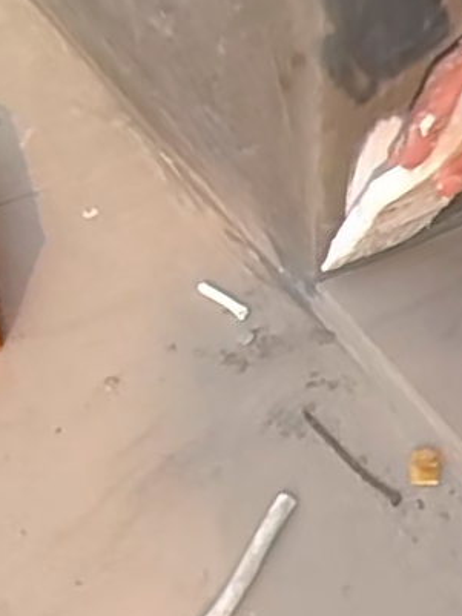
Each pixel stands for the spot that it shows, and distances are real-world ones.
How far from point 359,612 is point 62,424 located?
192 mm

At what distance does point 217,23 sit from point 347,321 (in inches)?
7.13

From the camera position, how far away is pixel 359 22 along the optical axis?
0.443 meters

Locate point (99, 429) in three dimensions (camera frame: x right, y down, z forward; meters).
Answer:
(-0.071, 0.066, 0.508)

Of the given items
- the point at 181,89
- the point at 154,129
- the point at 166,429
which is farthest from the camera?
the point at 154,129

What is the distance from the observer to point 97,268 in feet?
1.988

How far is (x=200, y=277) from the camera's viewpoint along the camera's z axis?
1.940 feet

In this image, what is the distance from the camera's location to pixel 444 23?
0.469 metres

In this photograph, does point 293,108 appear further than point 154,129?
No

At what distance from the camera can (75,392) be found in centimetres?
52.8

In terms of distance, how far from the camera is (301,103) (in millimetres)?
476

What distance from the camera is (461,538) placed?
0.444 meters

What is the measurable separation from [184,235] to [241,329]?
0.098 metres

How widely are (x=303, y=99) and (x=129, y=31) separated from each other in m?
0.241

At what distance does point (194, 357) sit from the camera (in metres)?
0.541

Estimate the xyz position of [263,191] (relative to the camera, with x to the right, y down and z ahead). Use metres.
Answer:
(0.019, -0.068, 0.559)

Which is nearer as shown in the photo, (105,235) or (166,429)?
(166,429)

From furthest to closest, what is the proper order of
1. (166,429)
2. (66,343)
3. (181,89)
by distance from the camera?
1. (181,89)
2. (66,343)
3. (166,429)

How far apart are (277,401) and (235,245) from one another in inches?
5.34

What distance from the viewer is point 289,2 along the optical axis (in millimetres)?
450

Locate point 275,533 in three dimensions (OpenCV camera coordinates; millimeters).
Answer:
(22, 109, 447)

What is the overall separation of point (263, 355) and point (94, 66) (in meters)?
0.344

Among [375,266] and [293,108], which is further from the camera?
[375,266]
